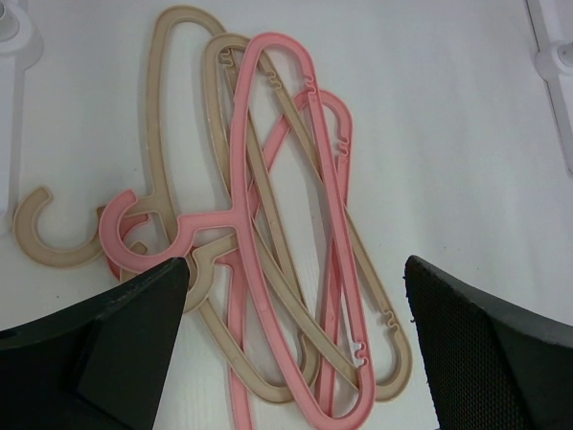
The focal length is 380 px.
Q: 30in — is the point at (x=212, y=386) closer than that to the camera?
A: Yep
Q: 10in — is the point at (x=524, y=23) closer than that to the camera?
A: Nope
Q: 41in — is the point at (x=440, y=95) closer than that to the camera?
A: Yep
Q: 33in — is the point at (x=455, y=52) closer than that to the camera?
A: Yep
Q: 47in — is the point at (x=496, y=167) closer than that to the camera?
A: Yep
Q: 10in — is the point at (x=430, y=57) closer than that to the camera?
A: Nope
